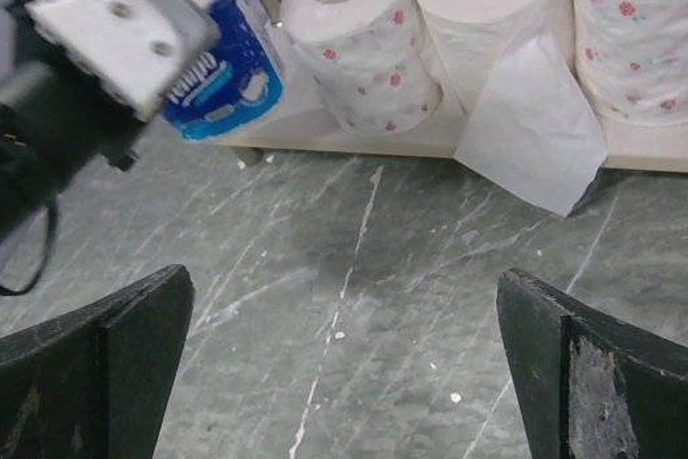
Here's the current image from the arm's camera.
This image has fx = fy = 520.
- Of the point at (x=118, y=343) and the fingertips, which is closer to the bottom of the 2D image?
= the point at (x=118, y=343)
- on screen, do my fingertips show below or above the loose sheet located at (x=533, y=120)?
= below
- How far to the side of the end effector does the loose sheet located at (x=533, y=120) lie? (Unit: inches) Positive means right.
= +4.7
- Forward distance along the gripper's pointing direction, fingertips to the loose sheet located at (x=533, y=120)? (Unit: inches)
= 7.8
